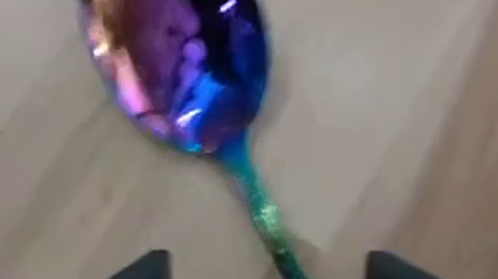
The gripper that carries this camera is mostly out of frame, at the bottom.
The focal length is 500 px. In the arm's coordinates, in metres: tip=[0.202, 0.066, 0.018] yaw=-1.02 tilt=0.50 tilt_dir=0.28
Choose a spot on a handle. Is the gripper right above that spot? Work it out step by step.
Handle: pixel (276, 241)
Spot straight below the gripper: (256, 274)
Offset right in the picture ≈ 0.005 m
Offset up in the picture ≈ 0.009 m
Picture right, in the arm's axes = (cos(yaw), sin(yaw)) = (cos(-1.02), sin(-1.02)) = (0.523, -0.852)
Picture up, in the arm's axes = (-sin(yaw), cos(yaw)) = (0.852, 0.523)
Move = offset right · picture right + offset up · picture up = 0.005 · (0.523, -0.852) + 0.009 · (0.852, 0.523) = (0.010, 0.000) m
New position = tip + move = (0.202, 0.066) + (0.010, 0.000) = (0.212, 0.066) m
Length of the move = √(0.010² + 0.000²) = 0.010 m
Lined up (within 0.02 m)? 0.010 < 0.02, so yes
